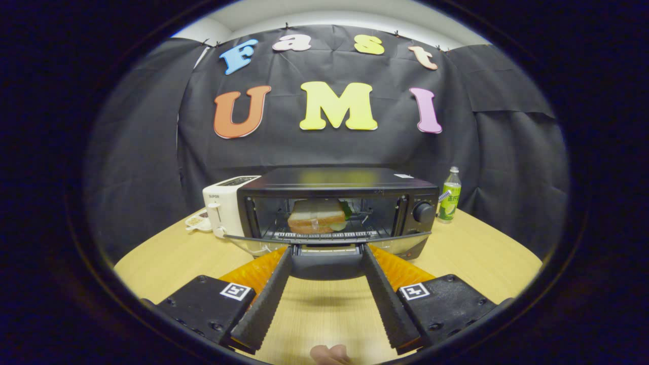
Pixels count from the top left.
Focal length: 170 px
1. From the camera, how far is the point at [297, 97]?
63.0 centimetres
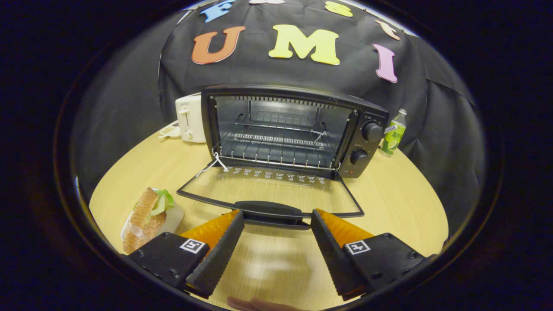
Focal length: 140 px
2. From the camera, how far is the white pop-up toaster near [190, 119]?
29.7 centimetres
